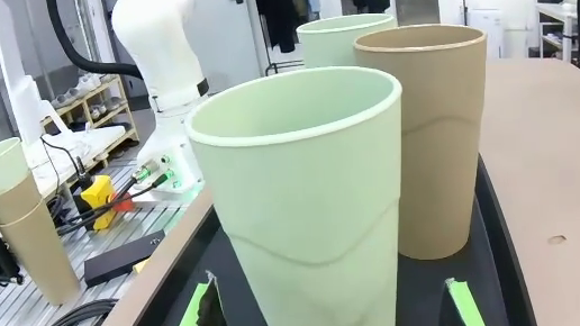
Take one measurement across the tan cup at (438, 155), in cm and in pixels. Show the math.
Actual size ~ 16.8 cm
Endpoints: (417, 25), (454, 251)
Apparent size = sqrt((454 - 417)**2 + (251 - 25)**2) = 229 px
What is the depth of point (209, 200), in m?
0.417
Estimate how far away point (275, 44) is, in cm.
375.9
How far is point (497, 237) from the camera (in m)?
0.288
